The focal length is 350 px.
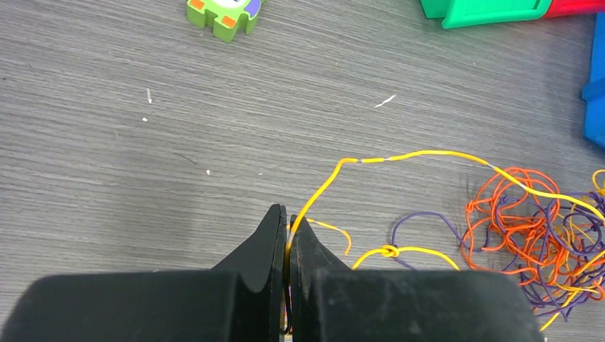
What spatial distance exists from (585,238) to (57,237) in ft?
1.400

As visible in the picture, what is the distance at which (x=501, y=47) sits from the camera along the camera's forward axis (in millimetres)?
355

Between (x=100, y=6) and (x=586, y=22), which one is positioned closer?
(x=100, y=6)

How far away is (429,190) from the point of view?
288 millimetres

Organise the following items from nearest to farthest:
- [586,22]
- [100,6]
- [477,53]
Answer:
[100,6] → [477,53] → [586,22]

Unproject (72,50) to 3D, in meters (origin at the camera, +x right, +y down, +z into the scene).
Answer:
(-0.156, -0.082, 0.231)

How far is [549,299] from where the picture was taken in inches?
11.34

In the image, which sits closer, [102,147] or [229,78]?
[102,147]

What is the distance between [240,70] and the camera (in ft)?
0.866

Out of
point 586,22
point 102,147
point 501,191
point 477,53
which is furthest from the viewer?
point 586,22

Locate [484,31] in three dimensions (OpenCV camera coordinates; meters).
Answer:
(0.183, -0.141, 0.354)

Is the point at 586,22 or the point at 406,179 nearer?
the point at 406,179

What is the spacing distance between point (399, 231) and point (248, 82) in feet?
0.537

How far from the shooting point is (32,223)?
20.0cm

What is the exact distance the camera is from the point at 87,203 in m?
0.211

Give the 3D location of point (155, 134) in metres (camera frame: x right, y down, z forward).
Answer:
(-0.100, -0.024, 0.234)

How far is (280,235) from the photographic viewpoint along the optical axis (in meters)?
0.113

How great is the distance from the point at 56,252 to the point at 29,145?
0.227ft

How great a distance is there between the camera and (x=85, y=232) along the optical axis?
207mm

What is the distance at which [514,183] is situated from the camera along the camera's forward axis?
0.305 meters

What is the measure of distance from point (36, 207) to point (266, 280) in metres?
0.197

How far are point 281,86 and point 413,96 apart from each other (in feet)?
0.392

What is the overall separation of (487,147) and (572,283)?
13.4 centimetres
